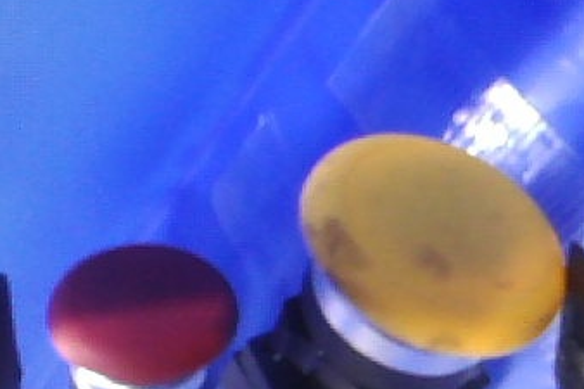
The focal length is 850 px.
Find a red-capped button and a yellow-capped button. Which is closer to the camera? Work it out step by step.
Red-capped button: pixel (142, 315), depth ≈ 17.1 cm
Yellow-capped button: pixel (441, 249), depth ≈ 12.0 cm
Compare the depths: 12.0 < 17.1
Answer: yellow-capped button
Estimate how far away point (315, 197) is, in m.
0.127
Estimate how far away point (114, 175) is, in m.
0.198
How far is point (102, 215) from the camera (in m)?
0.209
